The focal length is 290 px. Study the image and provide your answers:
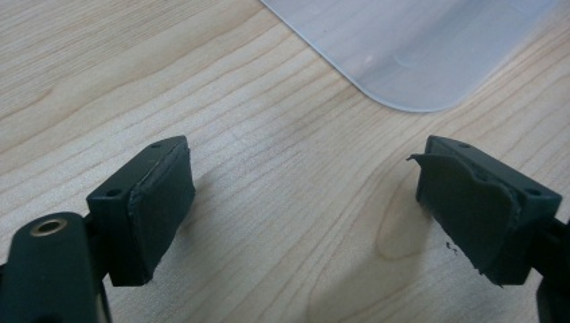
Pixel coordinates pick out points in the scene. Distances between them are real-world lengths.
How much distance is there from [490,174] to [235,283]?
0.253 ft

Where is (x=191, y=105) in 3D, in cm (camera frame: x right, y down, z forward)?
(-3.8, -2.3, 11.9)

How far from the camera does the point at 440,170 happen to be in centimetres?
8.1

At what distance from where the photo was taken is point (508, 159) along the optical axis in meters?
0.11

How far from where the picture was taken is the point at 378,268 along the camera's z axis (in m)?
0.10

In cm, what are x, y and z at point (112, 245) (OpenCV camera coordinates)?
(-3.7, 1.8, 6.2)

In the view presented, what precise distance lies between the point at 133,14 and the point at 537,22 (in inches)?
7.66

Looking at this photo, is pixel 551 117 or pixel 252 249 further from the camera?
pixel 551 117

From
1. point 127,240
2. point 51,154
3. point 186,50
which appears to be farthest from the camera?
point 186,50

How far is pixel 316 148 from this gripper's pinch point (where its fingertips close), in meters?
0.007

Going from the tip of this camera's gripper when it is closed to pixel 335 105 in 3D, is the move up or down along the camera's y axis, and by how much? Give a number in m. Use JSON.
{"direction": "up", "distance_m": 0.025}

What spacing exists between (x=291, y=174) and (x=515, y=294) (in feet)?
0.27

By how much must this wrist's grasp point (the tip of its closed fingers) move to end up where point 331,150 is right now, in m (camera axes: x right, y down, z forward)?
(0.008, -0.006, 0.000)

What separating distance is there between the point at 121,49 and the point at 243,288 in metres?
0.12

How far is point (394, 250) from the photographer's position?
9.7cm

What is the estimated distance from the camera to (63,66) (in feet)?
0.42

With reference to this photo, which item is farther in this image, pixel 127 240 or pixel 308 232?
pixel 308 232

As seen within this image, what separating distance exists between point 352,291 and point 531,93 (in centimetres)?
11.4

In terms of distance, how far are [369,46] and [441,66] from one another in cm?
3.3

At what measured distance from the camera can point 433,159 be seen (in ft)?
0.27

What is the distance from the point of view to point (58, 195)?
4.08 inches

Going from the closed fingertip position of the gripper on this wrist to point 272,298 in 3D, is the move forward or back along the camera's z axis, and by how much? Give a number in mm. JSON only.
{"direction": "back", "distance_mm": 21}

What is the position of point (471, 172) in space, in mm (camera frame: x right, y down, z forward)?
(45, 3, 71)

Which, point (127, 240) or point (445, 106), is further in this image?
point (445, 106)

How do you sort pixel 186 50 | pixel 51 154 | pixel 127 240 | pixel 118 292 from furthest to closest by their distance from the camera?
pixel 186 50
pixel 51 154
pixel 118 292
pixel 127 240

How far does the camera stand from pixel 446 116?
0.389 ft

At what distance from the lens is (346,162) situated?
11.0 centimetres
